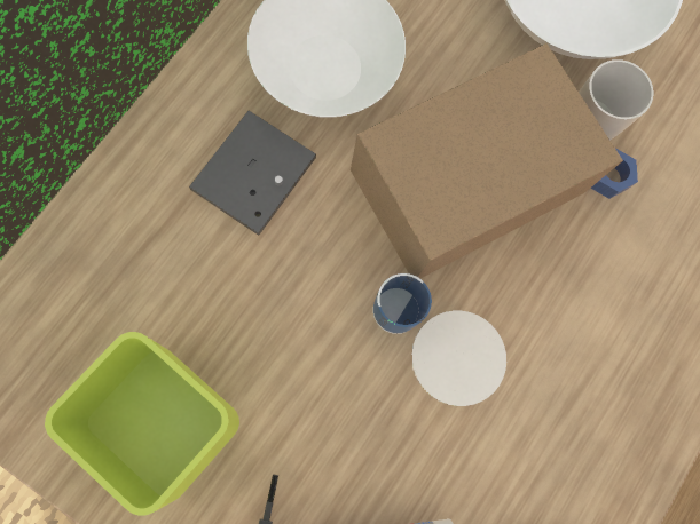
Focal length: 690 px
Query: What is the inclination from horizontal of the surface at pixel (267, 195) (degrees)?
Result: 0 deg.
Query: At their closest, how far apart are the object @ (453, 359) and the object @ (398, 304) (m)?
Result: 0.006 meters.
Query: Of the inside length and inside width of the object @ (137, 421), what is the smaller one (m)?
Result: 0.089 meters.
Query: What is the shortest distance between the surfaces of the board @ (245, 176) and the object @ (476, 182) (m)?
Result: 0.035 meters.
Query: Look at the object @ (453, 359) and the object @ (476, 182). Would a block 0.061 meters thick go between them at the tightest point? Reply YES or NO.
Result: NO.
